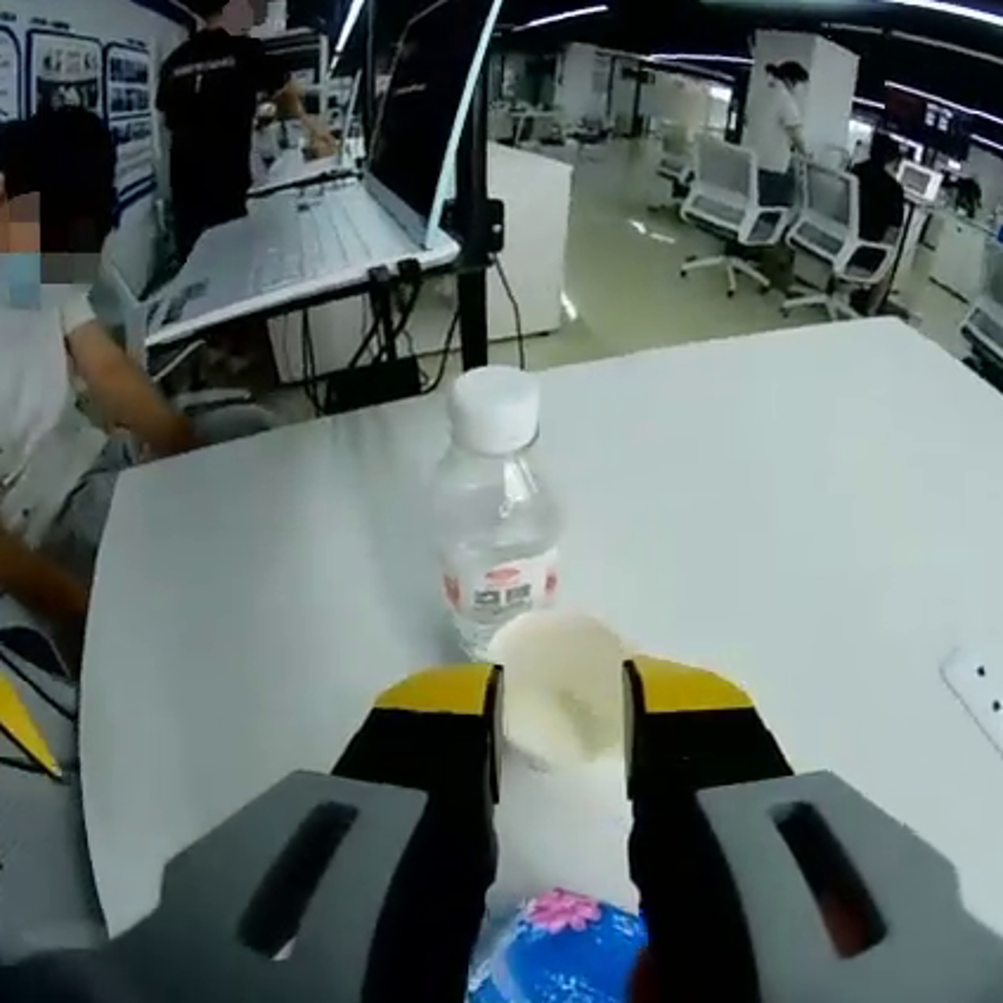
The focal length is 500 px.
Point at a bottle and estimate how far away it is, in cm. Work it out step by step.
Position in the image: (490, 500)
Opposite edges: (437, 518), (557, 504)
Size in the image = √((557 − 437)² + (518 − 504)²) = 121 px
Real size ≈ 4.8 cm
Distance = focal length × real size ÷ size in the image = 500 × 4.8 ÷ 121 = 19.8 cm
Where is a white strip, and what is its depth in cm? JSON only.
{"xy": [590, 10], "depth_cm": 393.6}
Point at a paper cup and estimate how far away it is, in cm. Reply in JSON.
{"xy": [559, 656], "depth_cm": 19.8}
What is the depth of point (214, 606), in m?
0.27
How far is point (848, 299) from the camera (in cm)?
246.9
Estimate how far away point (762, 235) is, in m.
2.51
